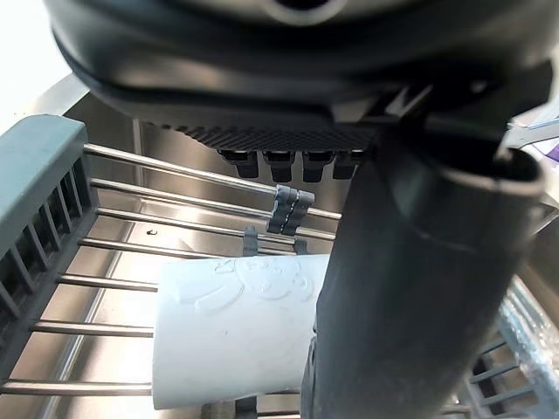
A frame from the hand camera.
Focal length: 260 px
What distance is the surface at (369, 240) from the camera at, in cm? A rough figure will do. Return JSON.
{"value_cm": 5}
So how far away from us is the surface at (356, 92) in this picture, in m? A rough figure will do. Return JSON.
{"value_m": 0.05}
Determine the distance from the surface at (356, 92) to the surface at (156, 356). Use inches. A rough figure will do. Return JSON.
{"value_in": 5}
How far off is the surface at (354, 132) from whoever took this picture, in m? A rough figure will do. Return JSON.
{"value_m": 0.06}
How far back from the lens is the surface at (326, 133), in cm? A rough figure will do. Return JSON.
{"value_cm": 6}
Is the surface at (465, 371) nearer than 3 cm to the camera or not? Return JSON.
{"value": false}
